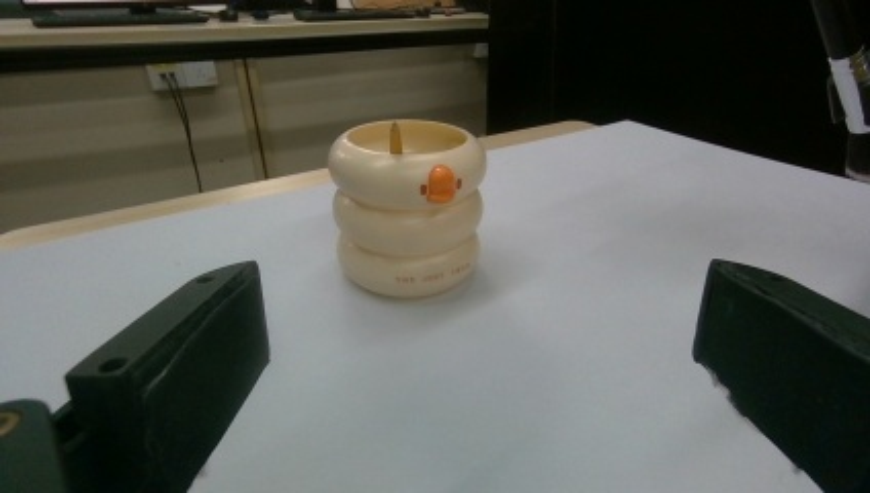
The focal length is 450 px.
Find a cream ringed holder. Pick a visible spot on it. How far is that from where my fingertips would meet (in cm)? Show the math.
Where the fingertips would meet: at (474, 275), depth ≈ 11.4 cm
Cream ringed holder: at (409, 208), depth ≈ 26.1 cm
Forward = object depth - fingertip depth = 26.1 - 11.4 = 14.7 cm
Right of the fingertips ≈ -2.5 cm
Down from the fingertips ≈ -2.9 cm
Total distance = √(forward² + right² + down²) = √(14.7² + (-2.5)² + (-2.9)²) = 15.2 cm
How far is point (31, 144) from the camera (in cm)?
111.1
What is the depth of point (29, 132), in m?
1.100
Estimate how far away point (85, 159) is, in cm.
118.4
